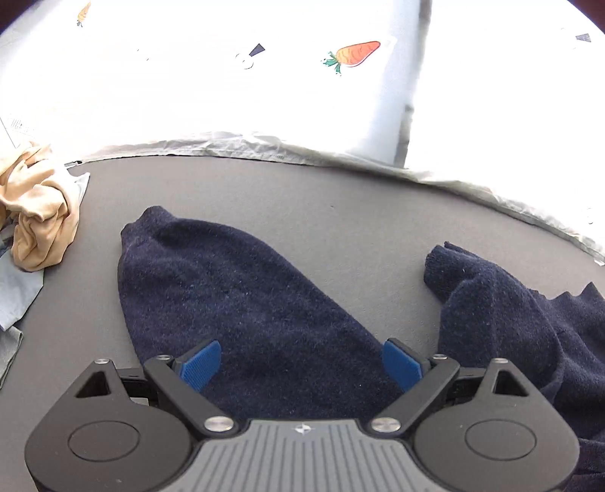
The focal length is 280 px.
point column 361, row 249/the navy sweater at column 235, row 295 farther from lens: point column 361, row 249
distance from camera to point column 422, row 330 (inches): 10
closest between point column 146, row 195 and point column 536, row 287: point column 536, row 287
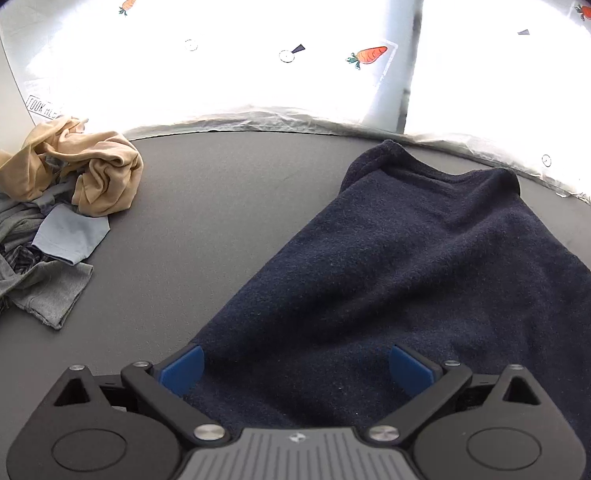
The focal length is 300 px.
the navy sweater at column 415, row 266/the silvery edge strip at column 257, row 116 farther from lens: silvery edge strip
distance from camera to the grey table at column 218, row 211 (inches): 16
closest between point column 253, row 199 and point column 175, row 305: point column 175, row 305
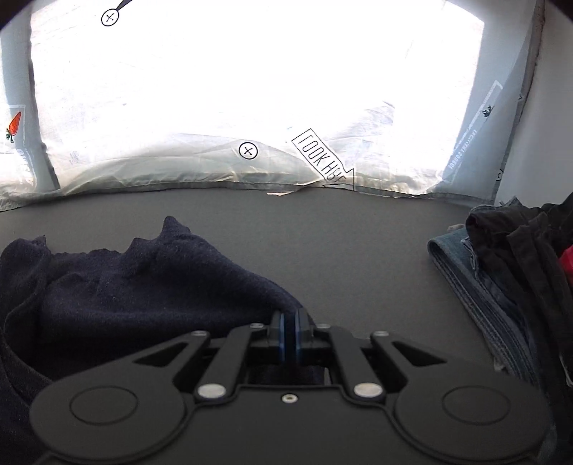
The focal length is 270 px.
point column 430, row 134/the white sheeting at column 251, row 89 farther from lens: point column 430, row 134
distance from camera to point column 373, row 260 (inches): 13
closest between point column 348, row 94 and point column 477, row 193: point column 348, row 94
